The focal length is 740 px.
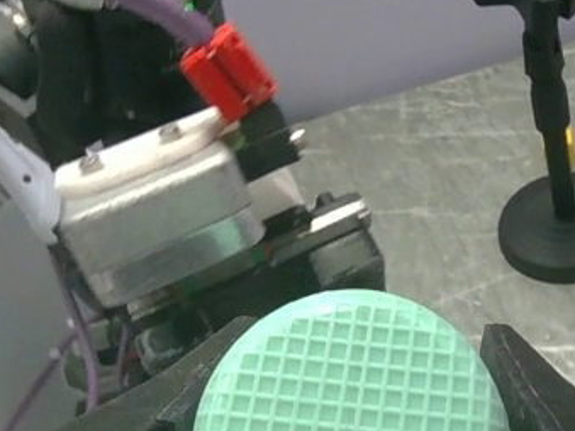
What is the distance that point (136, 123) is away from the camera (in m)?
0.26

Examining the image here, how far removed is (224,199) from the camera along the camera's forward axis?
0.590ft

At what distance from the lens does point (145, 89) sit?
0.25 meters

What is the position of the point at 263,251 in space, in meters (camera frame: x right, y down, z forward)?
(-0.006, 0.011, 0.223)

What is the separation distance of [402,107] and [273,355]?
68.4 centimetres

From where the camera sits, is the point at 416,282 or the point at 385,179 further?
the point at 385,179

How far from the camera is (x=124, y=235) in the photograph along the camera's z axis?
7.06 inches

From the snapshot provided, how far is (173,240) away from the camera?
181mm

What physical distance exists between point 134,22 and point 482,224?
1.411 ft

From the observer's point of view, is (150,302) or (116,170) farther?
(150,302)

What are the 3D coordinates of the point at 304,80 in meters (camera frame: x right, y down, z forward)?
(0.021, -0.145, 0.810)

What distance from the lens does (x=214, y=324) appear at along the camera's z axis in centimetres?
22.4

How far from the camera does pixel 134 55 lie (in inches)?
9.39

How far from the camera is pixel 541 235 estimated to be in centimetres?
54.8

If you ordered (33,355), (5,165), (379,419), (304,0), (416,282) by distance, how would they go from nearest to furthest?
(379,419) < (5,165) < (416,282) < (33,355) < (304,0)

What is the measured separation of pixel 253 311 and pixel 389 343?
0.458 ft

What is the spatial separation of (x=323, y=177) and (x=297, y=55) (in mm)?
150

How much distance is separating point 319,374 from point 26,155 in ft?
1.45

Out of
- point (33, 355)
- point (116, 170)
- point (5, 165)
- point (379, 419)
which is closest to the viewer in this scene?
point (379, 419)

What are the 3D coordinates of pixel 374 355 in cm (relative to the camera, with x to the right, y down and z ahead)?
(1.1, 1.7, 9.1)

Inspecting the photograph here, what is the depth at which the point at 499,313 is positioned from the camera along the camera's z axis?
53.0 centimetres

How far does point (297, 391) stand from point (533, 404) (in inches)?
1.23

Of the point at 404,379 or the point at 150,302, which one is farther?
the point at 150,302
